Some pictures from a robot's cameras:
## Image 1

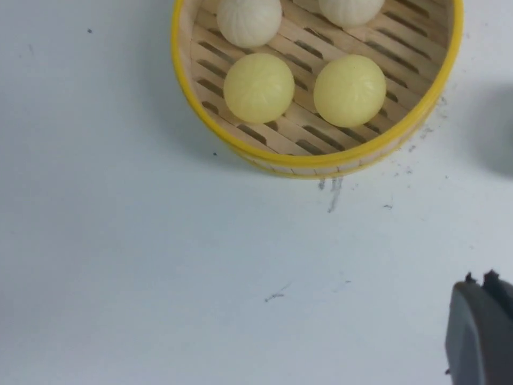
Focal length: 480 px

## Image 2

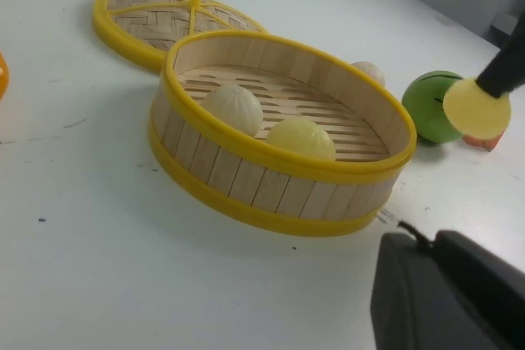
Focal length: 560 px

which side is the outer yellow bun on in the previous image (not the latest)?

Right

